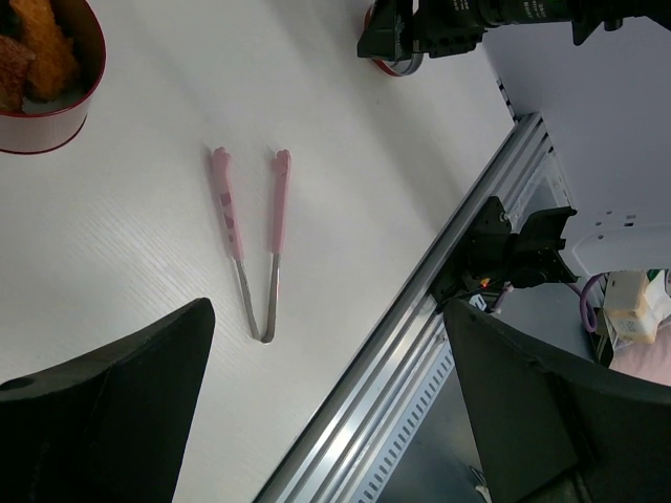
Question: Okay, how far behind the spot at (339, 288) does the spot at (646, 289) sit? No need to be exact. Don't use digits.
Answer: Three hundred ninety millimetres

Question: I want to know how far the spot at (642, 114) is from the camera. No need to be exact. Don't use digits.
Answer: Six hundred twelve millimetres

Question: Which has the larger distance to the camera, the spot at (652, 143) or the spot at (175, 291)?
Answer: The spot at (652, 143)

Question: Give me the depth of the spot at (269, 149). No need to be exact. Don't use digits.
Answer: Three hundred ninety-five millimetres

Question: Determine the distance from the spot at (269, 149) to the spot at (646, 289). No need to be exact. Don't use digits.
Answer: Eight hundred fifty-three millimetres

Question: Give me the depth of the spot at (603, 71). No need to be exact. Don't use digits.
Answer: Six hundred three millimetres

